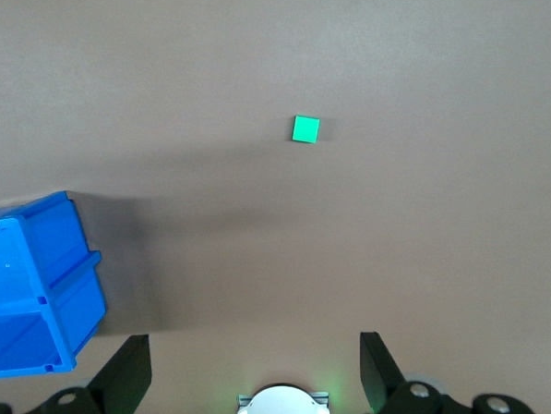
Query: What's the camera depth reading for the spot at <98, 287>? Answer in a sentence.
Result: I'd estimate 0.660 metres.
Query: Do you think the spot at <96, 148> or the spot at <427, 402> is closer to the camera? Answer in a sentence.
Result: It looks like the spot at <427, 402> is nearer.
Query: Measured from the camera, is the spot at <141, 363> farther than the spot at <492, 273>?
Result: No
